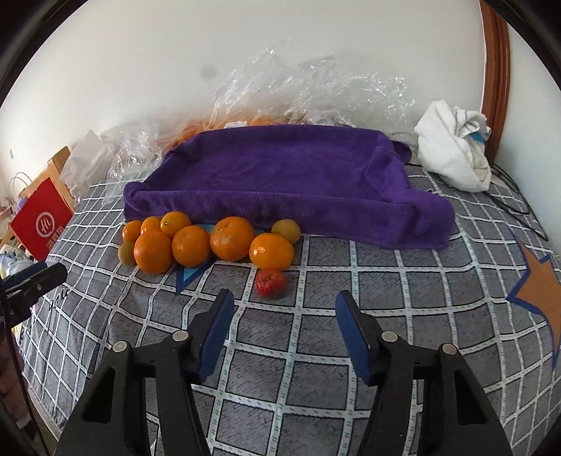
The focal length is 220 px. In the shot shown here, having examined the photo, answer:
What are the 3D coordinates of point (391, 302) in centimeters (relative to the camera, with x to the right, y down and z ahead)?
(8.3, 4.9, 14.8)

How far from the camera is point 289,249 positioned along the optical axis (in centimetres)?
17.2

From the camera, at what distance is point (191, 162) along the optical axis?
330 mm

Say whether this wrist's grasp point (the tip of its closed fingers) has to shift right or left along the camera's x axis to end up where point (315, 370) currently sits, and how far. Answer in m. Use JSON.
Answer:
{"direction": "right", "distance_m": 0.019}

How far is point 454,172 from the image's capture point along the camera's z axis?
0.217m

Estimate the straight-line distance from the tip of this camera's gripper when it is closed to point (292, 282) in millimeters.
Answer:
42

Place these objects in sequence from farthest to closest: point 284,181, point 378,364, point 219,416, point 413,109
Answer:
1. point 413,109
2. point 284,181
3. point 219,416
4. point 378,364

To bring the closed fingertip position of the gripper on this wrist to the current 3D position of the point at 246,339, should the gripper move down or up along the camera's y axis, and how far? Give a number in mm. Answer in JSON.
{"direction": "down", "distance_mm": 34}

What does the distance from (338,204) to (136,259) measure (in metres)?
0.192

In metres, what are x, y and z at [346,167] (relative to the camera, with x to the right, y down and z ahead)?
(0.085, -0.097, 0.276)

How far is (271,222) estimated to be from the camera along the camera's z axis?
0.206 metres

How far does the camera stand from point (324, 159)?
29.5 cm

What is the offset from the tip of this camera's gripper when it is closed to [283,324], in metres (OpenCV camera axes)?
(-0.002, 0.025, 0.017)

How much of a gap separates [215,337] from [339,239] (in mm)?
148

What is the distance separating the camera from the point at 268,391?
0.371 ft

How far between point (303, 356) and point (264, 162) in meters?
0.262

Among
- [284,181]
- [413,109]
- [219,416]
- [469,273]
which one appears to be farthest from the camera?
[413,109]

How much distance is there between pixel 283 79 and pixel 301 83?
0.038 m

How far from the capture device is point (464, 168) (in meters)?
0.205

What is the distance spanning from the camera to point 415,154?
0.305m

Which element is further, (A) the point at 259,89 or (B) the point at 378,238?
(A) the point at 259,89

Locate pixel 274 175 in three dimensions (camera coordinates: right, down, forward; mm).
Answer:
(-13, -83, 276)

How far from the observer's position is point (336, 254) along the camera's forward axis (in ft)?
0.611

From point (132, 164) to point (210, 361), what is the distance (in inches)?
17.48

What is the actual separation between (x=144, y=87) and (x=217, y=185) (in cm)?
46.6

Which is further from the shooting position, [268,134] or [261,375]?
[268,134]

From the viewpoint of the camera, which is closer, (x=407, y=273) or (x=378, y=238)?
(x=407, y=273)
